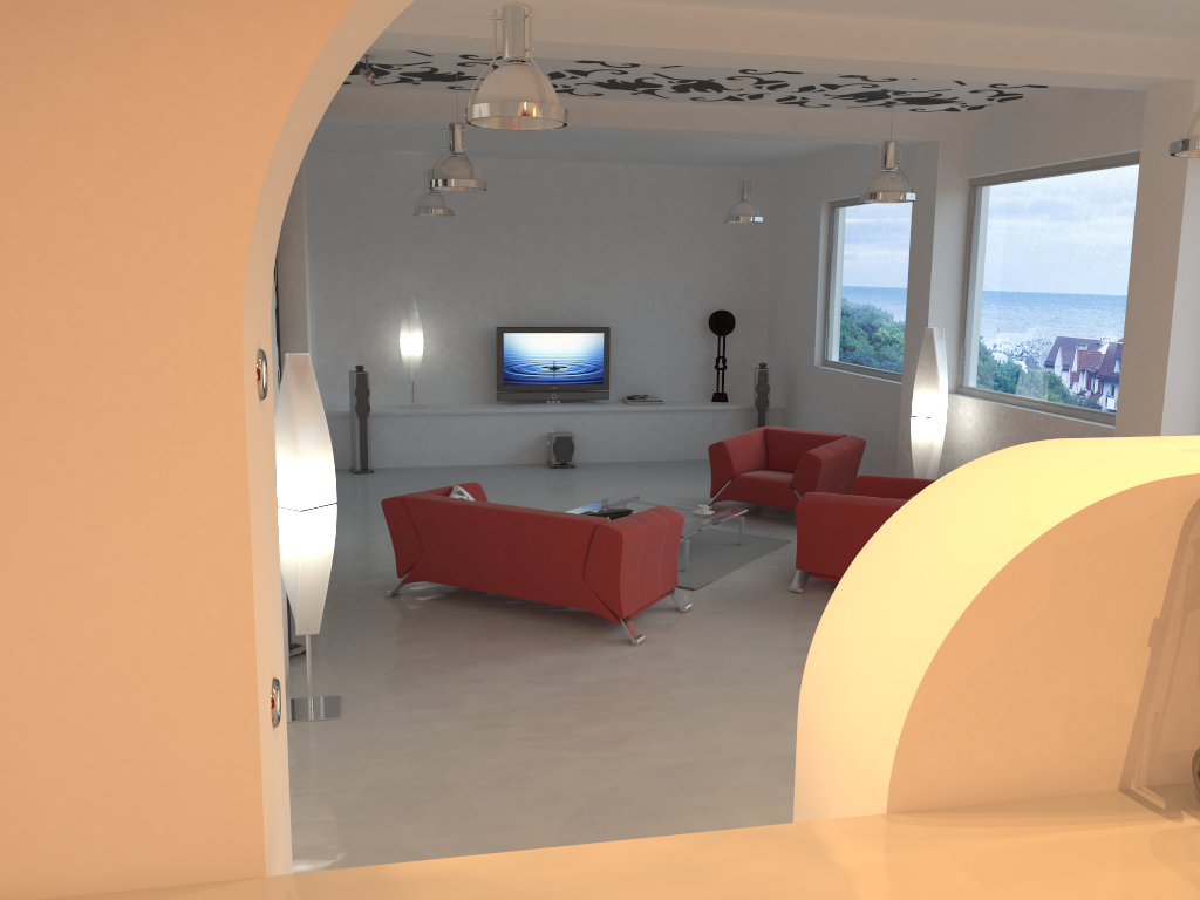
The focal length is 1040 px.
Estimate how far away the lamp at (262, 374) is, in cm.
209.8
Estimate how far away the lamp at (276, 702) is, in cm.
221.2
